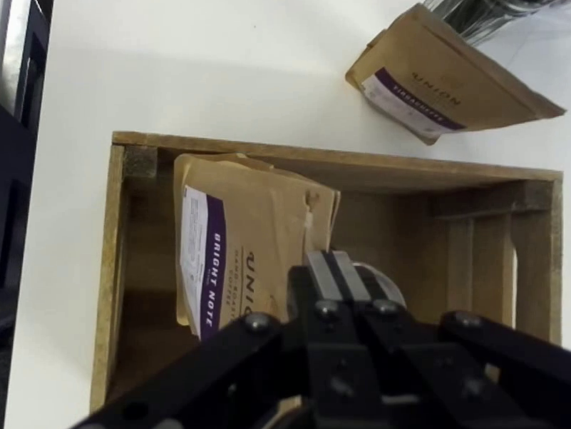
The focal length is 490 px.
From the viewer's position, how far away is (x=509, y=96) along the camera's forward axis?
368 millimetres

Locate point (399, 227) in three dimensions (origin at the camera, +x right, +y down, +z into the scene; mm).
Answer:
(117, 14, 524)

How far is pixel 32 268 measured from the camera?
0.431 meters

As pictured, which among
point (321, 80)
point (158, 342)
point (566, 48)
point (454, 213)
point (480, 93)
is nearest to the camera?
point (480, 93)

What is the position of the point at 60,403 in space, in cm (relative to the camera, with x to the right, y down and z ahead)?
(-20.7, 17.5, 42.8)

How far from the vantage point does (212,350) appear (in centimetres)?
10.9

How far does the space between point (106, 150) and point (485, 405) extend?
0.433 m

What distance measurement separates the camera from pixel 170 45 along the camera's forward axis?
0.482 meters

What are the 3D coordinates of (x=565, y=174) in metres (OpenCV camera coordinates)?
(0.313, -0.044, 0.591)

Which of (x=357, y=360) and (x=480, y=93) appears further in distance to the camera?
(x=480, y=93)

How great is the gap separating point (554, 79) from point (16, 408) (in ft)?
2.182

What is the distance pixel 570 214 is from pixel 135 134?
498mm

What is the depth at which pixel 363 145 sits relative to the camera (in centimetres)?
52.9

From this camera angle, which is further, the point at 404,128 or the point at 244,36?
the point at 404,128

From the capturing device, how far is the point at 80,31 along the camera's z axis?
0.460 metres

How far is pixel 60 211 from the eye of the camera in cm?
44.2

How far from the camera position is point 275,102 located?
1.664 feet

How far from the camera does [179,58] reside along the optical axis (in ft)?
1.587

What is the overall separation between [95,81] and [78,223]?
139 millimetres

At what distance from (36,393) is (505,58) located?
1.978 ft

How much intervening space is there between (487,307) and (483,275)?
1.13 inches

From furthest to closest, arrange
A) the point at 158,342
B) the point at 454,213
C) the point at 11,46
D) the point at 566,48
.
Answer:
the point at 11,46 → the point at 566,48 → the point at 454,213 → the point at 158,342

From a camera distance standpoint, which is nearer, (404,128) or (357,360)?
(357,360)
